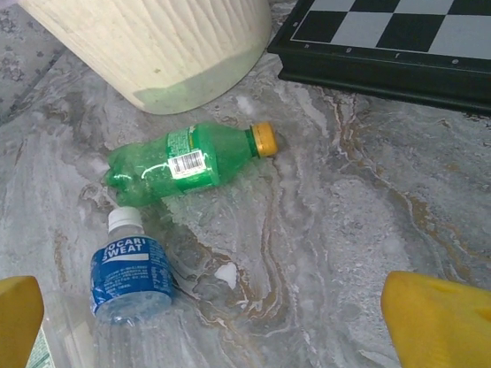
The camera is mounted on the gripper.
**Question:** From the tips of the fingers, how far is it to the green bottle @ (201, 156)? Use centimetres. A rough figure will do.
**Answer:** 21

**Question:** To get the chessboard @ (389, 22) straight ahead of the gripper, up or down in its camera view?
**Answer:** up

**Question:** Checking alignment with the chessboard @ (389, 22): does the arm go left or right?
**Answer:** right

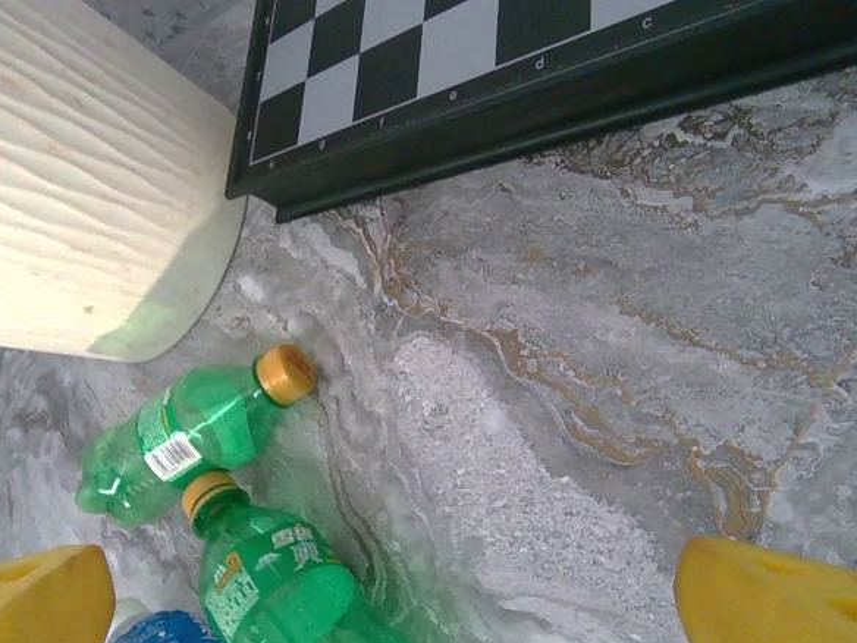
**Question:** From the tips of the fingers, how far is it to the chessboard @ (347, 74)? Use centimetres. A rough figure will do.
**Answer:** 27

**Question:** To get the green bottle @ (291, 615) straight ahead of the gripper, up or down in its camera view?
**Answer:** down

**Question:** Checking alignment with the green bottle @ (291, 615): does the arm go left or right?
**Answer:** left

